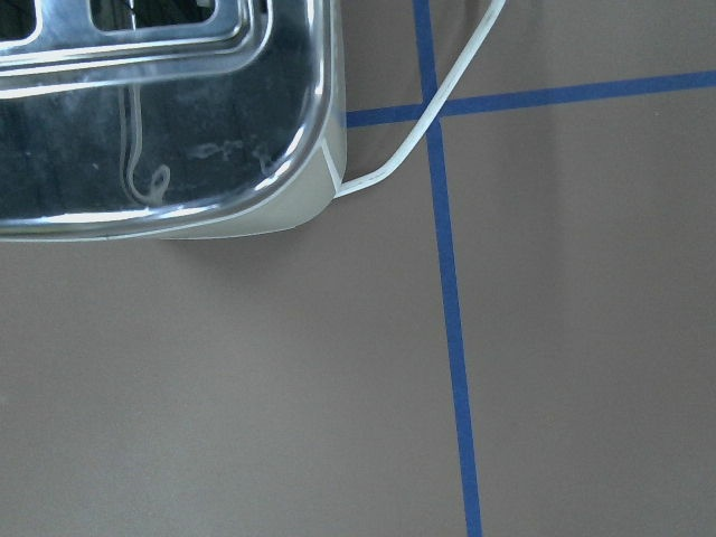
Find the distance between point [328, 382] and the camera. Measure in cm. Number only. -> 34.7
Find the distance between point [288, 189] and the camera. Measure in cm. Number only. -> 16.8
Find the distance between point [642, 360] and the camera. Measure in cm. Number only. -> 34.1
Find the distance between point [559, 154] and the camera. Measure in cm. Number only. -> 33.3
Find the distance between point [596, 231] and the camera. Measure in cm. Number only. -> 33.6
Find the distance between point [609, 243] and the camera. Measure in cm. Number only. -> 33.6
